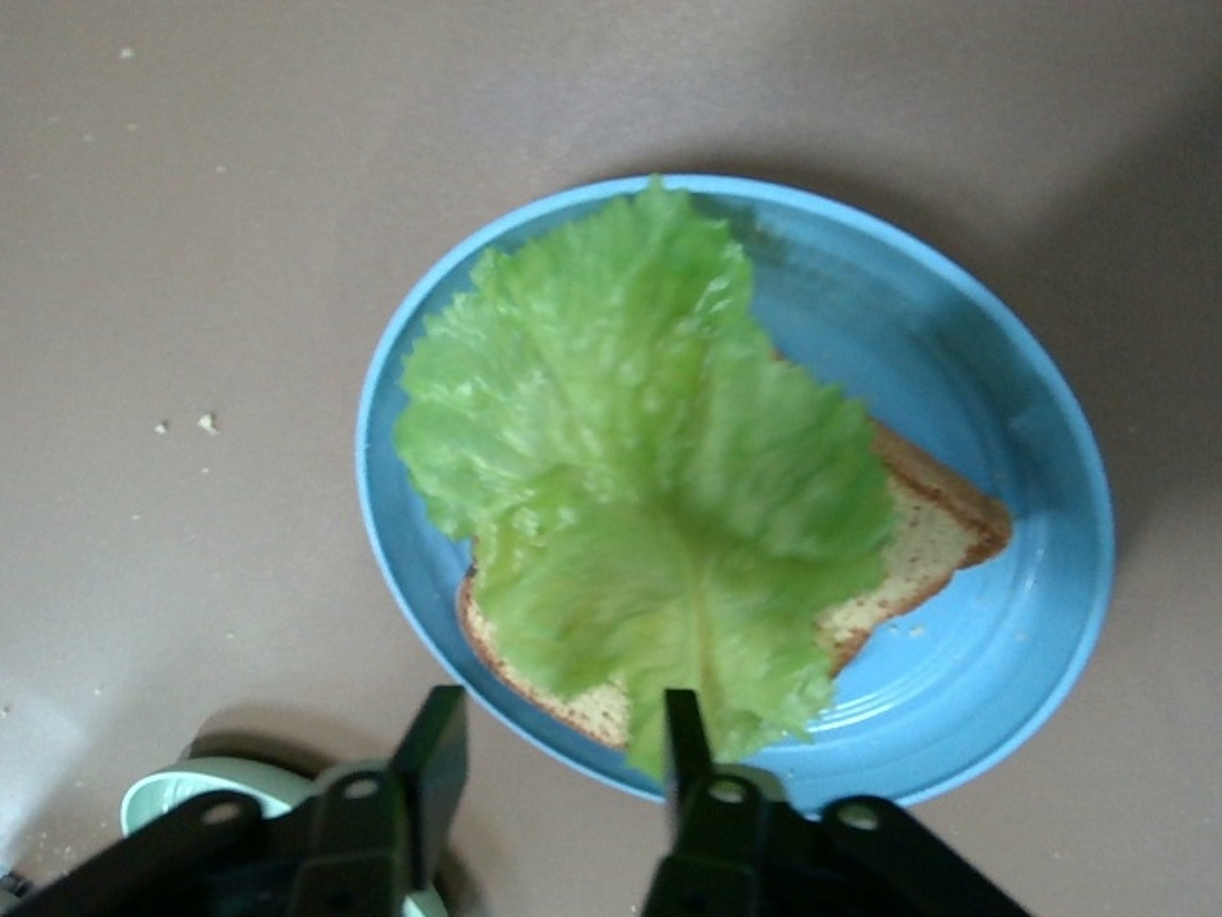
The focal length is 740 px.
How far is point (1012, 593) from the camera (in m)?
0.180
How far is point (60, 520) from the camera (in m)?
0.321
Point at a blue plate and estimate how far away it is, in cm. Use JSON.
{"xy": [951, 686], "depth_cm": 20.1}
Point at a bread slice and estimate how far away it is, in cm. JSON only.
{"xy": [951, 526], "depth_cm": 17.3}
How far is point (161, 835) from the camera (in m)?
0.103
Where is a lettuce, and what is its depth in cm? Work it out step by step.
Position in the image: (673, 497)
Opposite edges: (530, 243), (790, 734)
Apparent size = √((790 - 530)² + (734 - 243)²) = 556 px
True size ≈ 13.9 cm
Distance from the camera = focal length · true size / apparent size = 740 · 13.9 / 556 = 18.5 cm
